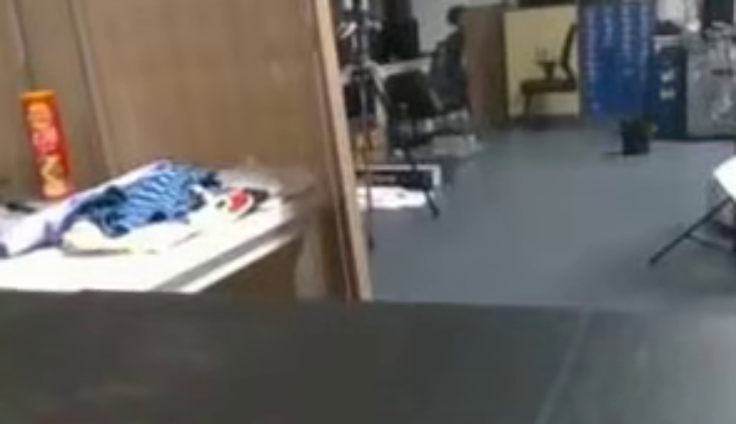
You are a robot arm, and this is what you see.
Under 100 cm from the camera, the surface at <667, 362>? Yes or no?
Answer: Yes
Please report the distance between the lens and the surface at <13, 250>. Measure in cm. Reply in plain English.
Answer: Depth: 115.7 cm.
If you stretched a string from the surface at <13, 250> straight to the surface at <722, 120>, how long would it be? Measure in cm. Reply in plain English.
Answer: 604.7 cm
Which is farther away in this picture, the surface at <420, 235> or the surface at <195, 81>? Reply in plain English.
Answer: The surface at <420, 235> lies farther out.
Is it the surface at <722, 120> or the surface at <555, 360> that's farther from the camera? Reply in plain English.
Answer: The farther one is the surface at <722, 120>.
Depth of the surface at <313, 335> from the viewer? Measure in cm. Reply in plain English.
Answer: 72.1 cm or so.
